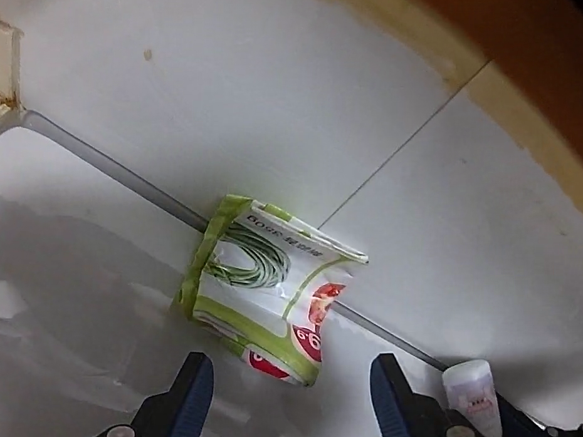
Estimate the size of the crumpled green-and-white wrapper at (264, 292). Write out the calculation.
Actual size ≈ 5.4 cm
Edge pixels: (237, 356), (298, 218)
Size in pixels = √((298 − 237)² + (356 − 218)²) = 151 px
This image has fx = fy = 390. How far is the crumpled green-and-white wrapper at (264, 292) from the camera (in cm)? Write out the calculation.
Depth = focal length × actual size ÷ size in pixels = 390 × 5.4 ÷ 151 = 13.9 cm
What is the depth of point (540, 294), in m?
0.136
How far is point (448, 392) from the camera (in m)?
0.160
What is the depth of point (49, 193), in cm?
12.1
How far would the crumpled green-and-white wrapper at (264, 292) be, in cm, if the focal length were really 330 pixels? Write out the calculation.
Depth = focal length × actual size ÷ size in pixels = 330 × 5.4 ÷ 151 = 11.8 cm
